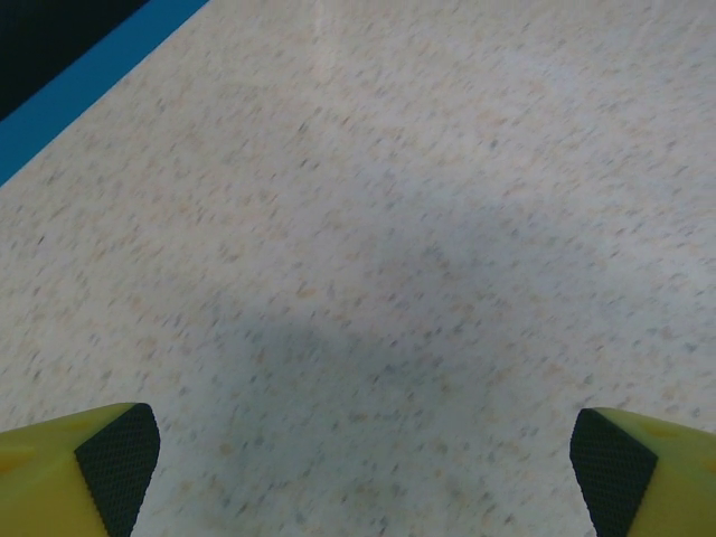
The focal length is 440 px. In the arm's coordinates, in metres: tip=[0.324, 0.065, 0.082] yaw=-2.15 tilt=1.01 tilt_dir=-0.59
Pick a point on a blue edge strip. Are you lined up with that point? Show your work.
Blue edge strip: at (48, 112)
Spot straight below the gripper: (360, 468)
Offset right in the image ≈ -0.189 m
Offset up in the image ≈ 0.193 m
Image right, in the arm's axes = (cos(yaw), sin(yaw)) = (cos(-2.15), sin(-2.15)) = (-0.547, -0.837)
Image up, in the arm's axes = (-sin(yaw), cos(yaw)) = (0.837, -0.547)
Move = offset right * image right + offset up * image up = -0.189 * (-0.547, -0.837) + 0.193 * (0.837, -0.547) = (0.265, 0.053) m
Target = tip + move = (0.324, 0.065) + (0.265, 0.053) = (0.589, 0.118) m
Length of the move = sqrt(0.265^2 + 0.053^2) = 0.270 m
Lined up (within 0.02 m)? 0.270 >= 0.02, so no
